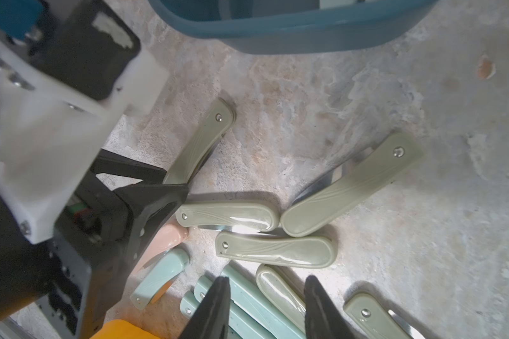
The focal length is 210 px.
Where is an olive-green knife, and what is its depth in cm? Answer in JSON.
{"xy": [368, 171], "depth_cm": 13.9}
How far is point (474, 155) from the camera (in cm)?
12.2
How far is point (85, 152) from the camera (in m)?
0.094
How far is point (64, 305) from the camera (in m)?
0.115
